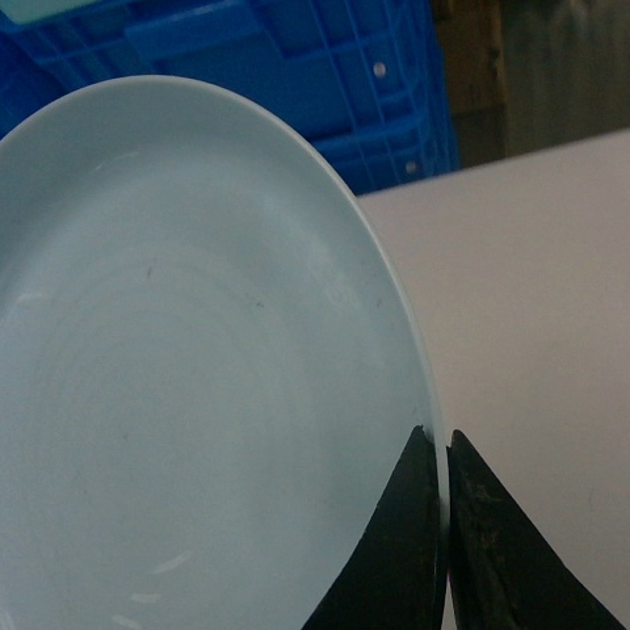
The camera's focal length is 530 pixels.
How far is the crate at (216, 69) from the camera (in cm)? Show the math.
Real size: about 33.0 cm
Opposite edges: (43, 69), (425, 69)
Size in the image = 425 - 43 = 382 px
Distance = focal length * real size / size in the image = 530 * 33.0 / 382 = 45.8 cm
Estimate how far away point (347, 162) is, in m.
0.51
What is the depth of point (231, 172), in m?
0.13
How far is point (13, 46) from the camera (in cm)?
44.2
